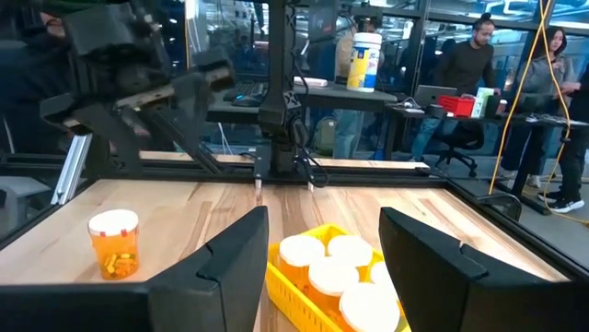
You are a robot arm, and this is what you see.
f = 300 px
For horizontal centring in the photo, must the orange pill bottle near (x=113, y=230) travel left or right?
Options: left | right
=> right
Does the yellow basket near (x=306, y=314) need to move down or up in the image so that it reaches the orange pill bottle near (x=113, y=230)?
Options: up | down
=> up
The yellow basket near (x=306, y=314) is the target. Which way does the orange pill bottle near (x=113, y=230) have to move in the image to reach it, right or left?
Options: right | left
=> right
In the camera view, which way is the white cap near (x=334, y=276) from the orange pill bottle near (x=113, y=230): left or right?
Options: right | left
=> right
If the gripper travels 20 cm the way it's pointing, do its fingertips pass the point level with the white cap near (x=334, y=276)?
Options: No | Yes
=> Yes
